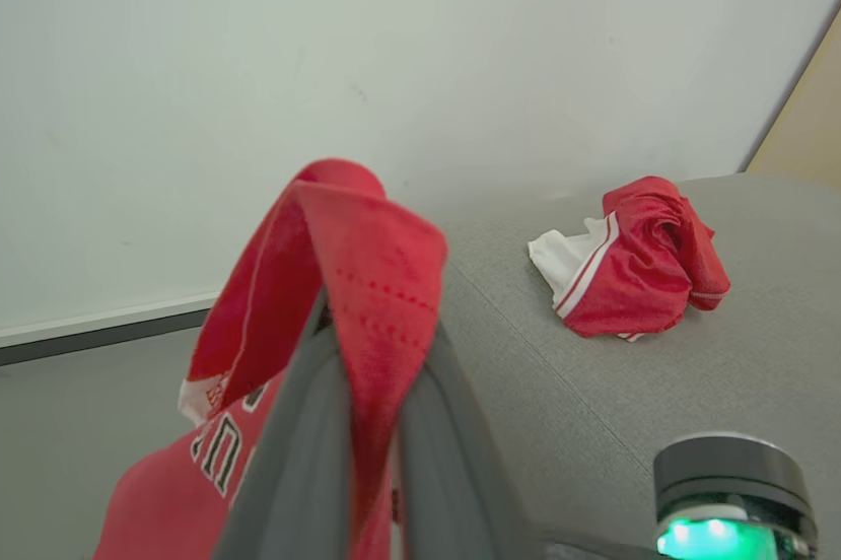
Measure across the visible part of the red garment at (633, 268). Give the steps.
Physical span ≈ 16.0 cm
Endpoints: (602, 198), (661, 330)
Apparent span = √((661 − 602)² + (330 − 198)²) = 145 px
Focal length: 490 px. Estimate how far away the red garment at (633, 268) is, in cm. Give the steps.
Depth = focal length × physical span ÷ apparent span = 490 × 16.0 ÷ 145 = 54.1 cm
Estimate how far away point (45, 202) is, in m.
0.662
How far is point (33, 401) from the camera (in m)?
0.716
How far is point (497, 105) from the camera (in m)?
0.936
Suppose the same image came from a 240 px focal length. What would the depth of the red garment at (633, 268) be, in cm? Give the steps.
Depth = focal length × physical span ÷ apparent span = 240 × 16.0 ÷ 145 = 26.5 cm
